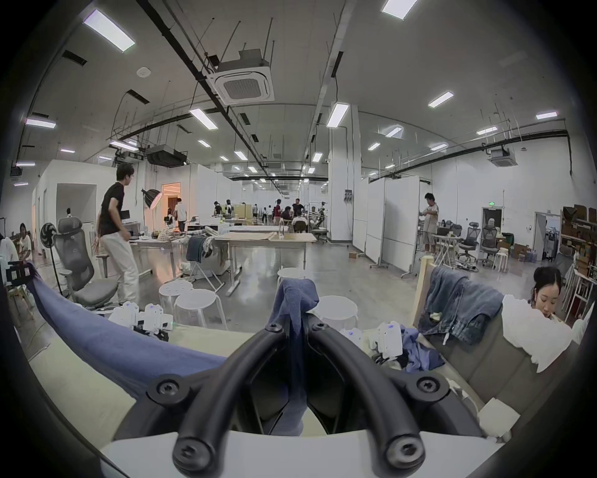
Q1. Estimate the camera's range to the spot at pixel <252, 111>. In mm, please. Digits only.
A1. 5215

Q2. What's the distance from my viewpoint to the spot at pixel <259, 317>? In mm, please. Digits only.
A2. 1693

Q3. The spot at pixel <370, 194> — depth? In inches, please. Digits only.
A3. 151

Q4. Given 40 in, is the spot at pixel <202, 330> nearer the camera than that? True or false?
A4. True

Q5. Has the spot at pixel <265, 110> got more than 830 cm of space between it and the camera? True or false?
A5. False

